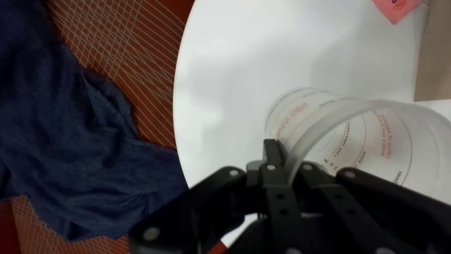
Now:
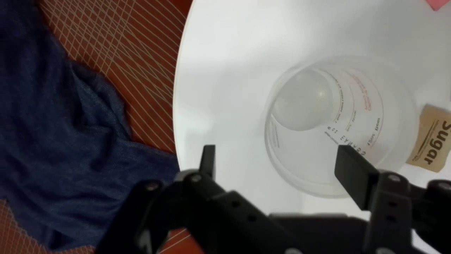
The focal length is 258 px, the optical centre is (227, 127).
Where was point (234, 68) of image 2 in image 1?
[224, 76]
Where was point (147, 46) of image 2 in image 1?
[150, 53]
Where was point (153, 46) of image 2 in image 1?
[156, 52]
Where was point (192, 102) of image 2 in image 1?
[189, 106]
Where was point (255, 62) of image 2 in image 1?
[242, 71]
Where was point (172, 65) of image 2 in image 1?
[173, 68]
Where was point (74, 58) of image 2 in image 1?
[85, 65]
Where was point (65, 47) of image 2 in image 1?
[76, 55]
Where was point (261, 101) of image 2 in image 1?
[248, 103]
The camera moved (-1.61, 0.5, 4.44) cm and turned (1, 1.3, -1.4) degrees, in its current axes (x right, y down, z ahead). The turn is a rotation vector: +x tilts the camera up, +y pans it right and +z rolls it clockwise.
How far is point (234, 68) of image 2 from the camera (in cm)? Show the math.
In image 1: (224, 76)
Lens distortion: small
Corrected for the turn = (224, 76) rotated by (-1, -1.3, 1.4) degrees = (219, 81)
Parallax in x = 219 - 234 = -15 px
Pixels from centre = 219 - 227 = -8 px
Depth = (focal length · move right - pixels from centre · move ahead) / parallax = (258 · (-1.61) - (-8) · 4.44) / (-15) = (-415.38 - (-35.52)) / (-15) = -379.86 / (-15) = 25.3 cm
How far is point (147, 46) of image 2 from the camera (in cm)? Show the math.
In image 1: (150, 53)
Lens distortion: small
Corrected for the turn = (150, 53) rotated by (-1, -1.3, 1.4) degrees = (146, 55)
Parallax in y = 55 - 46 = 9 px, too small to triangulate
Depth by eye ≈ 51.5 cm
